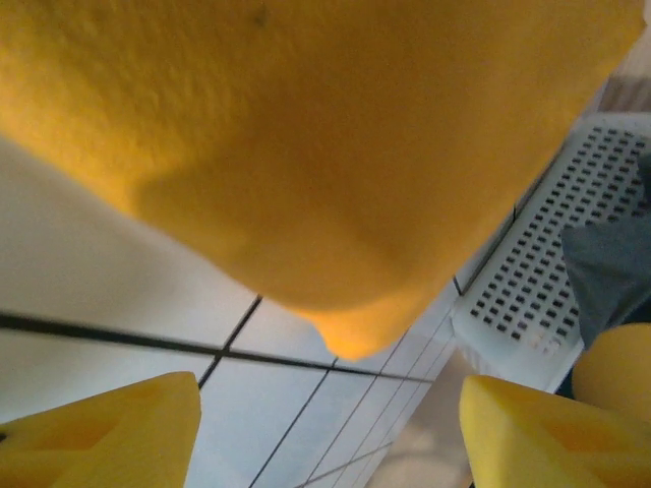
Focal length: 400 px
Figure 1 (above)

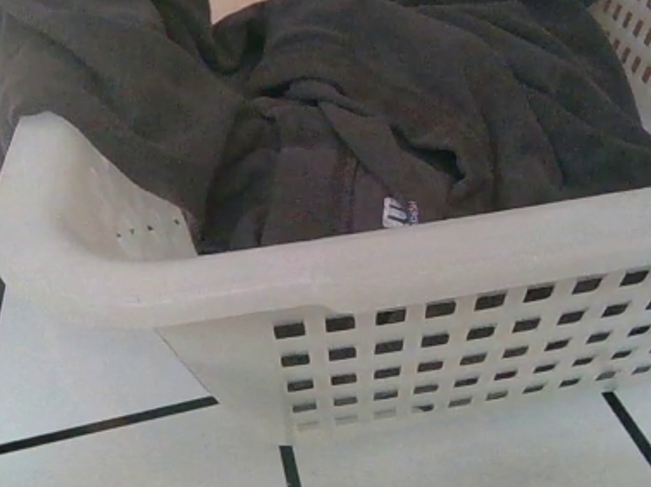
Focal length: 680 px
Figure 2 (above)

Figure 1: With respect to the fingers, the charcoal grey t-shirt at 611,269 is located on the right.
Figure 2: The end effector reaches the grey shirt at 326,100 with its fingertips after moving 0.004m to the right, 0.007m up and 0.160m forward.
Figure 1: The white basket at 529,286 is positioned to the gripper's right.
